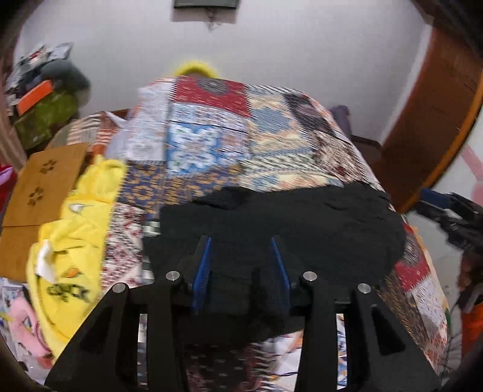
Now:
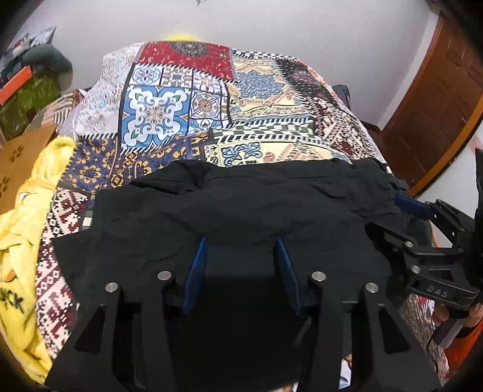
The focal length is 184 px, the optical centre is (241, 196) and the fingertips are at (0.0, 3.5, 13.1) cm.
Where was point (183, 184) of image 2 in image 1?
[230, 203]
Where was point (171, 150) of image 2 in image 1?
[215, 178]
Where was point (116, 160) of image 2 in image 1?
[164, 183]
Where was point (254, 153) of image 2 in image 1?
[274, 181]
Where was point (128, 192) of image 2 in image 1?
[190, 208]
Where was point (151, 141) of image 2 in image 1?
[193, 169]
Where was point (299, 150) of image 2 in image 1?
[304, 179]
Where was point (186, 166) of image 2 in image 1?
[230, 190]
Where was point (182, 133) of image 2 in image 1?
[217, 164]
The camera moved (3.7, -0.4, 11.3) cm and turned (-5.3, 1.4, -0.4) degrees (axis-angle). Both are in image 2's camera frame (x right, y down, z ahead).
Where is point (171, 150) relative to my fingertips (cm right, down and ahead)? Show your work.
Match in image 1: (215, 178)
Lens distortion: too large to triangulate
Depth by eye ≈ 23.6 cm
Right of the camera ≈ -9.7 cm
Down from the camera ≈ -6.3 cm
From the fingertips = (right, down, depth) - fingertips = (-9.7, -6.3, 23.6) - (0.0, 3.5, 13.1) = (-9.7, -9.8, 10.5) cm
Would closing now pinch that exact spot? no
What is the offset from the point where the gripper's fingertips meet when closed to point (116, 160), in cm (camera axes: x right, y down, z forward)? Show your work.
Match in image 1: (164, 183)
Lens distortion: too large to triangulate
Depth by eye ≈ 26.1 cm
Right of the camera ≈ -21.6 cm
Down from the camera ≈ -6.1 cm
From the fingertips = (right, down, depth) - fingertips = (-21.6, -6.1, 26.1) - (0.0, 3.5, 13.1) = (-21.6, -9.6, 13.0) cm
Would closing now pinch that exact spot? no
